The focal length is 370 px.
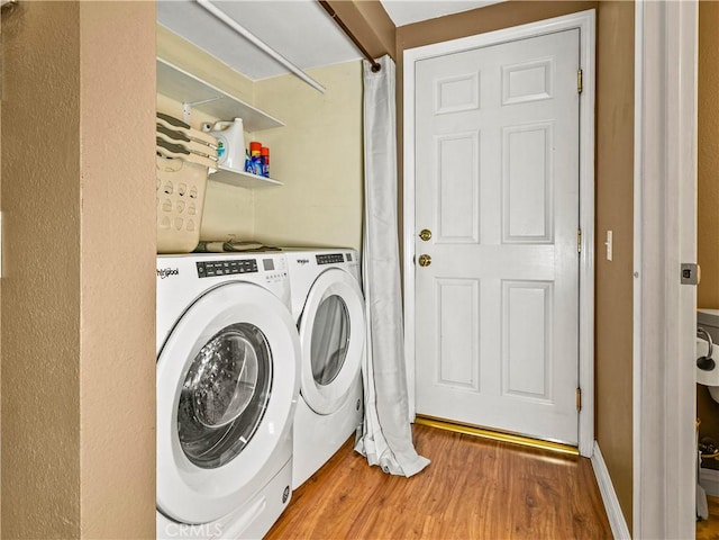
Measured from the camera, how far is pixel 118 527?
0.75 meters

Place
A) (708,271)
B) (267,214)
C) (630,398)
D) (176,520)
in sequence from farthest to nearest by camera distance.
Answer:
(267,214)
(708,271)
(630,398)
(176,520)

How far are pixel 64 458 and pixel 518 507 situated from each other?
151 cm

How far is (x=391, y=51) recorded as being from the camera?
2.06 metres

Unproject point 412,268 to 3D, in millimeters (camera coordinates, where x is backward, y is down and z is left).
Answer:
(-2143, -10, -306)

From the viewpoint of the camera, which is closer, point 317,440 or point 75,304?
point 75,304

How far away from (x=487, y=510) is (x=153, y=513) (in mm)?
1195

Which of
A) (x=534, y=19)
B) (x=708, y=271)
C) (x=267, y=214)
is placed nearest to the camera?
(x=708, y=271)

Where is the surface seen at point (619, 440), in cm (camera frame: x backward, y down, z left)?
(-131, 60, -91)

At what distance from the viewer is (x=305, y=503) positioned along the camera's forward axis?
58.2 inches

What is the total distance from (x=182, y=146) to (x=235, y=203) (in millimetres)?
1032

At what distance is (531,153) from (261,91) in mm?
1696

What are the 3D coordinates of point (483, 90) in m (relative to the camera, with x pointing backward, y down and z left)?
(-1.97, -0.95, -0.66)

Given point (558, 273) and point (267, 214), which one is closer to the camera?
point (558, 273)

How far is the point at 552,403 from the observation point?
6.20 feet

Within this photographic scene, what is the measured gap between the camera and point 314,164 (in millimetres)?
2256

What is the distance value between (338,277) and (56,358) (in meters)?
1.15

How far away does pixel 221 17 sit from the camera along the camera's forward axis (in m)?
1.39

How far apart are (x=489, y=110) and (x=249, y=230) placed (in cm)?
159

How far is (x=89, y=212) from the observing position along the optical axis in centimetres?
69

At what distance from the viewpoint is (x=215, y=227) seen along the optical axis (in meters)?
2.21

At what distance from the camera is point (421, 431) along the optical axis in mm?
2078

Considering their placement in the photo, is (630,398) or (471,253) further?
(471,253)
